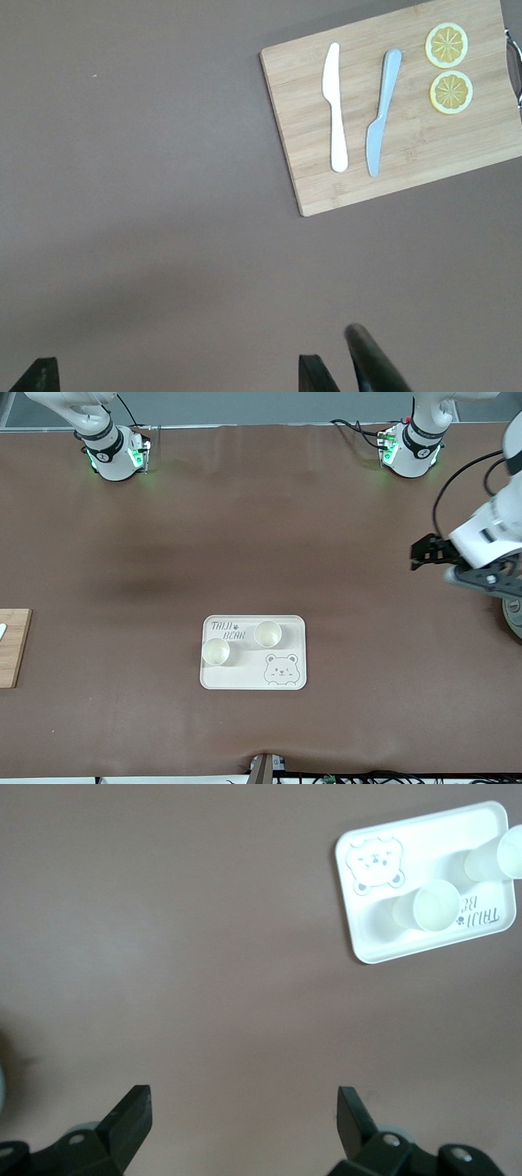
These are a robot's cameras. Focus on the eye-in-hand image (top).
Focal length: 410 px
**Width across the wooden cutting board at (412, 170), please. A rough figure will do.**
About 0.32 meters, judging by the image.

